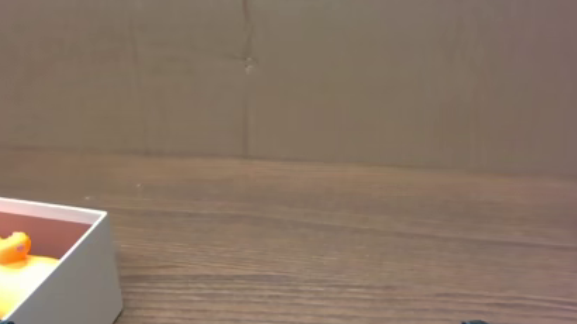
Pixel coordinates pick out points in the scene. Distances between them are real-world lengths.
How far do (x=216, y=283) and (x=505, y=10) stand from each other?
1.434 feet

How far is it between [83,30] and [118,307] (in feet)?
1.30

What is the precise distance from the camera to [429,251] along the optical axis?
0.45 m

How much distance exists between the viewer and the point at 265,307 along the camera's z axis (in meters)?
0.37

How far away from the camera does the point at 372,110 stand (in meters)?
0.60

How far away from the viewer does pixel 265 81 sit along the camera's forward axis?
594 mm

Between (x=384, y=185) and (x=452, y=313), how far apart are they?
22.3 centimetres

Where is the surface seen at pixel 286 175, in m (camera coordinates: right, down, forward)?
(-0.005, 0.018, 0.594)

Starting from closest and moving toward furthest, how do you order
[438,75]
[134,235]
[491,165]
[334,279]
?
[334,279] → [134,235] → [438,75] → [491,165]

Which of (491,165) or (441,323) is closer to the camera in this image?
(441,323)

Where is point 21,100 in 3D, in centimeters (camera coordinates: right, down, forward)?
(-38.7, -9.0, 62.1)

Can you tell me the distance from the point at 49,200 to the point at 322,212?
32.1 cm

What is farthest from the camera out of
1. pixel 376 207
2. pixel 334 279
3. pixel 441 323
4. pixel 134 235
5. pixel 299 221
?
pixel 376 207

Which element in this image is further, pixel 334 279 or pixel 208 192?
pixel 208 192

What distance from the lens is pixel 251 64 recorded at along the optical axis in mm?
586

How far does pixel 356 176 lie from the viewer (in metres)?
0.60

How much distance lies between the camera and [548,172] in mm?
623

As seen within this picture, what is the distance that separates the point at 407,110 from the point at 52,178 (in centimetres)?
46.4

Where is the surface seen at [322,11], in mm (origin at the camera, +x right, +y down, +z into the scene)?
(38, -177, 557)

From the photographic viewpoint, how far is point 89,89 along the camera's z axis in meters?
0.61

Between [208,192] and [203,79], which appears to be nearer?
[208,192]

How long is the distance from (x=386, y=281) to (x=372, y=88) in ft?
0.88

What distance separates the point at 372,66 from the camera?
0.58 metres
